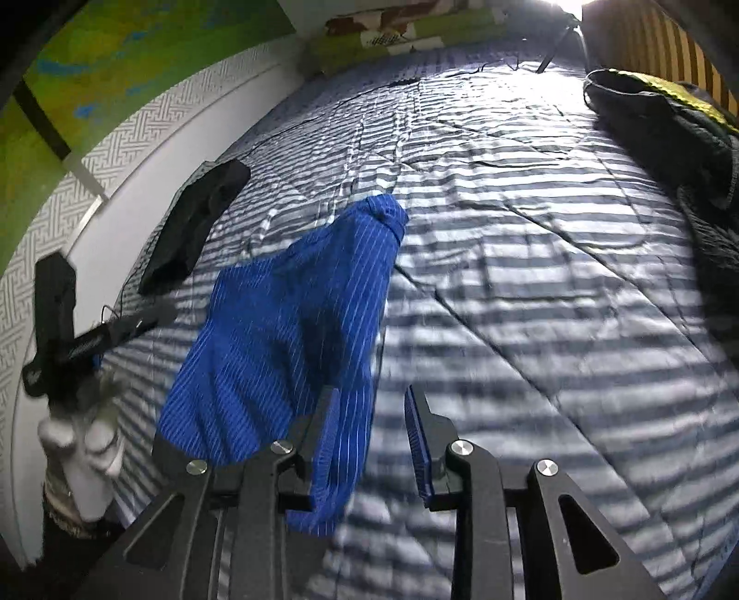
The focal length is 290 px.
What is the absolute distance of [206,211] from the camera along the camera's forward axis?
37.3cm

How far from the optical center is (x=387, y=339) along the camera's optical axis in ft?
0.595

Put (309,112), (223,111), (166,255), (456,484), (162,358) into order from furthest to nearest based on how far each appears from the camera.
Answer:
(223,111) → (309,112) → (166,255) → (162,358) → (456,484)

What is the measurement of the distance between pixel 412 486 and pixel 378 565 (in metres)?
0.052

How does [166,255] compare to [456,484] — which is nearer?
[456,484]

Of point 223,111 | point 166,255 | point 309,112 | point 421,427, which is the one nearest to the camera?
point 421,427

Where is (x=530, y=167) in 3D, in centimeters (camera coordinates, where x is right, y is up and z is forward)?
(14.7, 14.1, 20.5)

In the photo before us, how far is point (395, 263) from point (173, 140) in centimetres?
92.5

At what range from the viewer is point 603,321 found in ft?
0.418

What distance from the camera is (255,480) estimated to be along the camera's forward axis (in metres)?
0.062

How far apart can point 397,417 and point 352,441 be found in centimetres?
2.9

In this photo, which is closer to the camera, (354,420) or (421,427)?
(421,427)

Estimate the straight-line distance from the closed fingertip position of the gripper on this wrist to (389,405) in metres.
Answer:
0.034

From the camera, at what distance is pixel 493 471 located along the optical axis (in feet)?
0.211

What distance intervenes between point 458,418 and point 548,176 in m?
0.217

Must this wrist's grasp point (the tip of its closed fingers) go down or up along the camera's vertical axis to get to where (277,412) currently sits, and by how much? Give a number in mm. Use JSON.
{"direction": "down", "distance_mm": 25}

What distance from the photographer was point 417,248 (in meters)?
0.209

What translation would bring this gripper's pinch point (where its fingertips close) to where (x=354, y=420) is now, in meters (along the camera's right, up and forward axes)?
(-0.011, -0.018, 0.019)

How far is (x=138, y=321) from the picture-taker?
0.176 m

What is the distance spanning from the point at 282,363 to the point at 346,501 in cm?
10.2

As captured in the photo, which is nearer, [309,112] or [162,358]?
[162,358]

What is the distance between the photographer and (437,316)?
175 mm

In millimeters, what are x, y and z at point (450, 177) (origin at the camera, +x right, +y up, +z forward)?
(73, 133, 235)

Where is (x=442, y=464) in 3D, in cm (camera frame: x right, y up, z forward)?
(2.0, -4.1, 7.1)

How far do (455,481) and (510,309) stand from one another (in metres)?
0.120

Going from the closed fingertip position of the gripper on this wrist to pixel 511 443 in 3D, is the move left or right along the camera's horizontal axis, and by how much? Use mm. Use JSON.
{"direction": "right", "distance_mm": 70}

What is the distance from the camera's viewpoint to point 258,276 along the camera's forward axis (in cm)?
26.1
